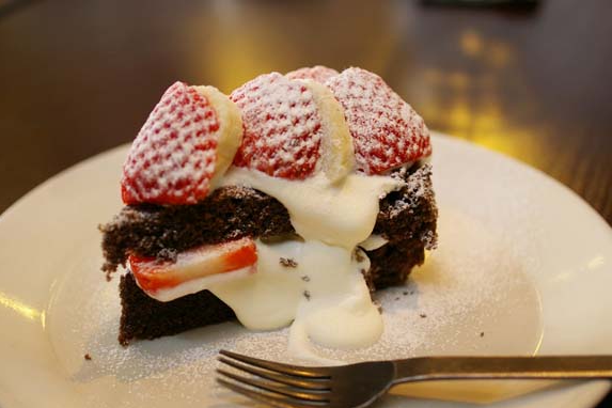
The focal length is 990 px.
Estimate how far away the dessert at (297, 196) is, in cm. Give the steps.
Opposite edges: (102, 227), (437, 227)
Physical span ~ 12.2 cm
Span in pixels = 437 - 102 = 335 px
Depth = focal length * physical span / span in pixels = 990 * 12.2 / 335 = 36.1 cm
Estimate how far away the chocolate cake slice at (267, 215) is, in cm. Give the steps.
Opposite edges: (103, 228), (436, 226)
Physical span ~ 12.1 cm
Span in pixels = sqrt((436 - 103)**2 + (228 - 226)**2) = 333 px
Depth = focal length * physical span / span in pixels = 990 * 12.1 / 333 = 36.0 cm
